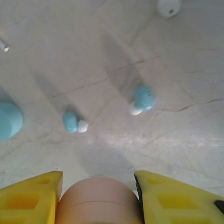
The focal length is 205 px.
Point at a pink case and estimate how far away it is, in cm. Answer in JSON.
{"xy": [98, 205], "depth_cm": 7.6}
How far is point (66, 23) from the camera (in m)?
0.18
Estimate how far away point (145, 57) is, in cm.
17.0
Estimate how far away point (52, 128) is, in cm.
22.7
